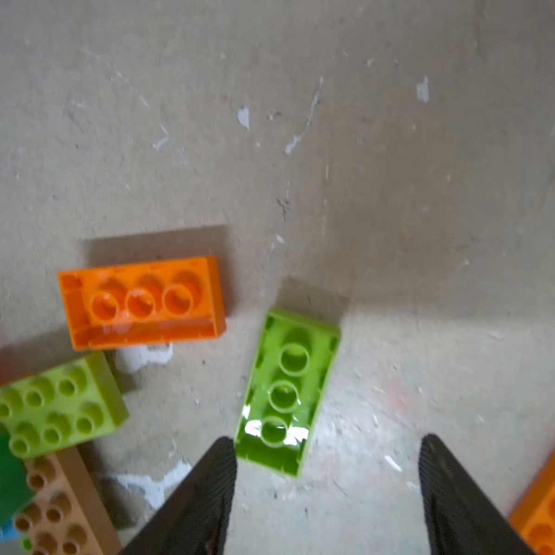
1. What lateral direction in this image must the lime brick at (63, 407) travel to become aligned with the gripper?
right
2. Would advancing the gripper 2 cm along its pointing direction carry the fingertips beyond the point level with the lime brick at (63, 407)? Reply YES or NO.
NO
